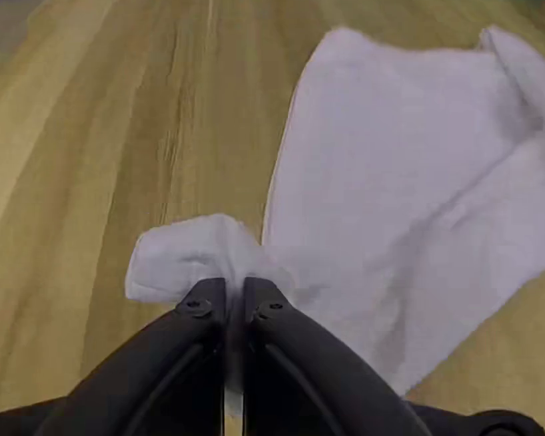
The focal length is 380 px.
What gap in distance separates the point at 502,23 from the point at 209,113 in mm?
456

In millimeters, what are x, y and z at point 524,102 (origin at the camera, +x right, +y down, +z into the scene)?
(239, -92, 297)

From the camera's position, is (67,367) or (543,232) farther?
(543,232)

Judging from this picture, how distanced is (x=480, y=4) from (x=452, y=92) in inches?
12.57

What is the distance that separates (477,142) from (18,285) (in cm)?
33.3

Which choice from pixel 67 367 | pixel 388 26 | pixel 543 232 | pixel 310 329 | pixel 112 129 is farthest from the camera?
pixel 388 26

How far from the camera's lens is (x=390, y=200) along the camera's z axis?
0.241 meters

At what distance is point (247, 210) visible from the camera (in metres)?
0.237

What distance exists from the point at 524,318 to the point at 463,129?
0.157 metres

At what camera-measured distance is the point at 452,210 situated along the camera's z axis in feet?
0.772

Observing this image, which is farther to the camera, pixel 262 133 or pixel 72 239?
pixel 262 133

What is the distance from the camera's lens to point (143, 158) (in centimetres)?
25.7

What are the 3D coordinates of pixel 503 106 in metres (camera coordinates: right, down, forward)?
(0.211, -0.087, 0.295)

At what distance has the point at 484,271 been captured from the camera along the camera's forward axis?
211 mm

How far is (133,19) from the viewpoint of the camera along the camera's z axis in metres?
0.382

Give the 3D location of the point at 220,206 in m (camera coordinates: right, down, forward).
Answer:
(-0.033, -0.007, 0.237)

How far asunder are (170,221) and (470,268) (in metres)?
0.183

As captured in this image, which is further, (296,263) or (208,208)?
(208,208)

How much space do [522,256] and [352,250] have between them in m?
0.117

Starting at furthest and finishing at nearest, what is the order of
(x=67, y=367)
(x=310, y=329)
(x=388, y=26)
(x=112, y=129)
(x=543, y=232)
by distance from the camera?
(x=388, y=26) > (x=112, y=129) > (x=543, y=232) > (x=67, y=367) > (x=310, y=329)

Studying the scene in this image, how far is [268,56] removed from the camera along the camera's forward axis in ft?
1.129

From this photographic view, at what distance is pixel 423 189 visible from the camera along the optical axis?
246 millimetres

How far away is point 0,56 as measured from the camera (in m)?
0.330
